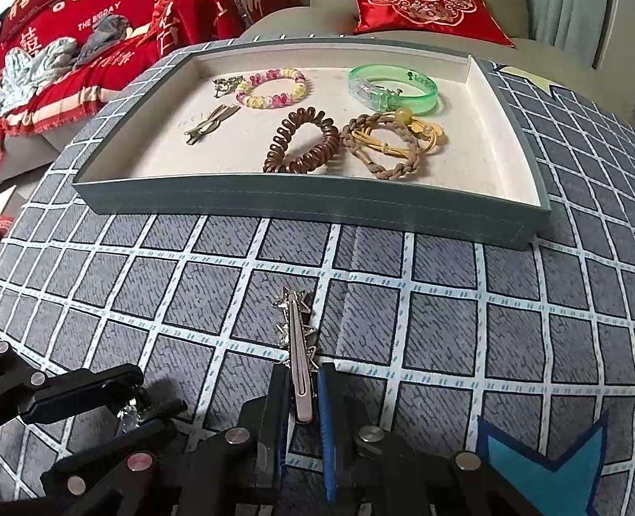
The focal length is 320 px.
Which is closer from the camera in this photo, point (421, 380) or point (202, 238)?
point (421, 380)

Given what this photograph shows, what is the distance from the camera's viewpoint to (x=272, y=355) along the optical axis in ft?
0.434

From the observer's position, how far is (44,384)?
0.276ft

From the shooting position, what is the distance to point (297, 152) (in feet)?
0.649

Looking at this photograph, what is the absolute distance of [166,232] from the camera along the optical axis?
6.96 inches

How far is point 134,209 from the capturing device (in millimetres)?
184

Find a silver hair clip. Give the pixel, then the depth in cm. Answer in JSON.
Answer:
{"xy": [297, 349], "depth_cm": 12.8}

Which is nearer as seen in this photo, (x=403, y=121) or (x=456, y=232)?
(x=456, y=232)

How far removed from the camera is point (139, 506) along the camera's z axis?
45 mm

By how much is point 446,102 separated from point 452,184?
0.358ft

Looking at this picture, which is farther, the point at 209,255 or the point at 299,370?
the point at 209,255

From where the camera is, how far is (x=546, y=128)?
222mm

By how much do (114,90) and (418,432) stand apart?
1164mm

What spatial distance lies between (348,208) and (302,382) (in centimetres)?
8.5

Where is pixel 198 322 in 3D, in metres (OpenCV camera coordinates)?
(-0.057, 0.030, 0.143)

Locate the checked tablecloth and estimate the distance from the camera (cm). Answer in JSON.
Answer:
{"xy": [463, 314], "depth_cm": 13.5}

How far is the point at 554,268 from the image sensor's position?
0.145m

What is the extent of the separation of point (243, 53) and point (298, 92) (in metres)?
0.105

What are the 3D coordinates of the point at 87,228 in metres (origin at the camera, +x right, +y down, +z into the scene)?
(-0.169, -0.027, 0.191)
